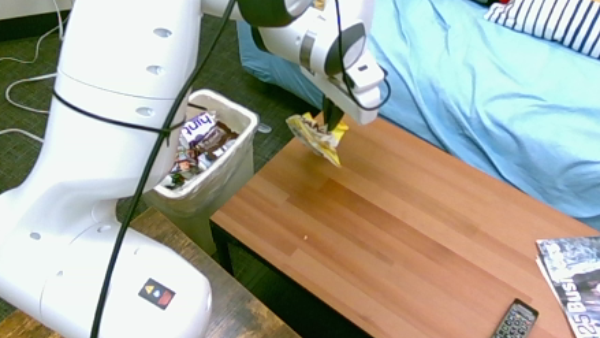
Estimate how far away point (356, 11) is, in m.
0.862
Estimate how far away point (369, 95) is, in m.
0.957
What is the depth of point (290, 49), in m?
0.865
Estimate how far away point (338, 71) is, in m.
0.860
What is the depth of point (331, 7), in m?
0.859
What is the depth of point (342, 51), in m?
0.834
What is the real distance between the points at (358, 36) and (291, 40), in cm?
10.8
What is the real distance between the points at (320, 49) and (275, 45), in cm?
8.3
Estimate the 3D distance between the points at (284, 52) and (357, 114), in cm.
20.1
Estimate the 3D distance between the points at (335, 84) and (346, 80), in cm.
6.9
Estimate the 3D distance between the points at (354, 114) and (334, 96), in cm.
6.3
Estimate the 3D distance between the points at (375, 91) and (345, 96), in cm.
6.5
